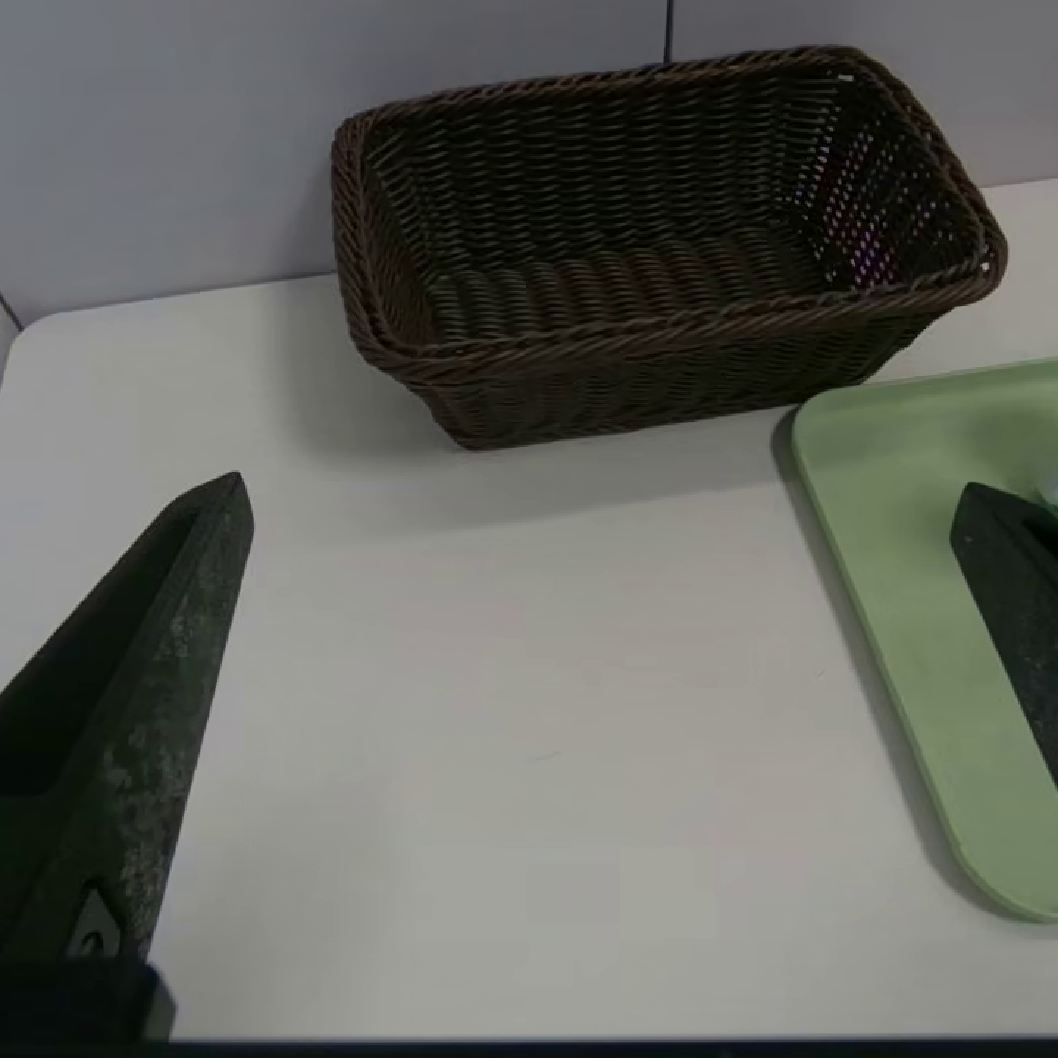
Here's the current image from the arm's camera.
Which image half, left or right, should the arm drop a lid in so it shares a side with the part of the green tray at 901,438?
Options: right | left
right
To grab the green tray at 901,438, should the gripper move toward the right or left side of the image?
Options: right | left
right
